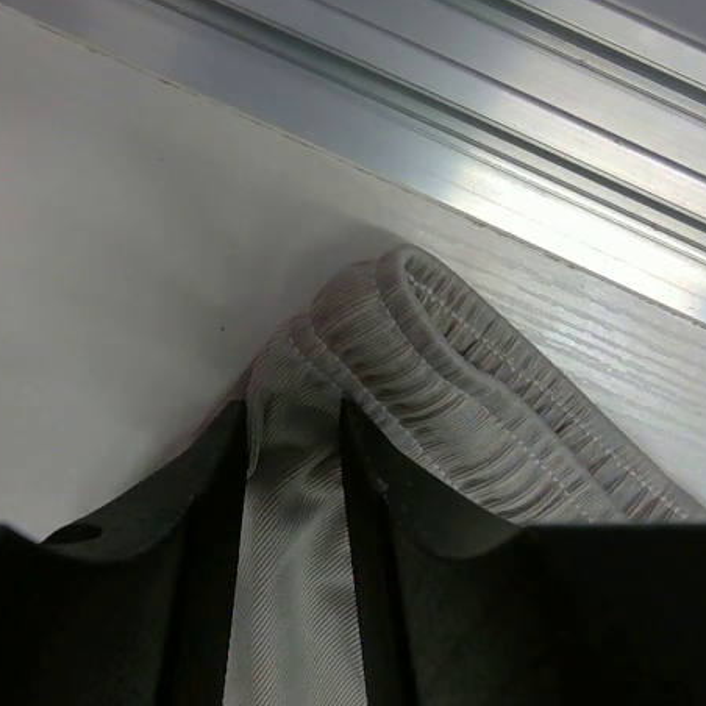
> Would the tool's pointing direction hit within 5 centimetres of the aluminium rail @ (505, 97)? (Y/N)
N.
> if the hand moves 8 centimetres straight ahead, does it still fall short of the aluminium rail @ (505, 97)
(Y/N)
N.
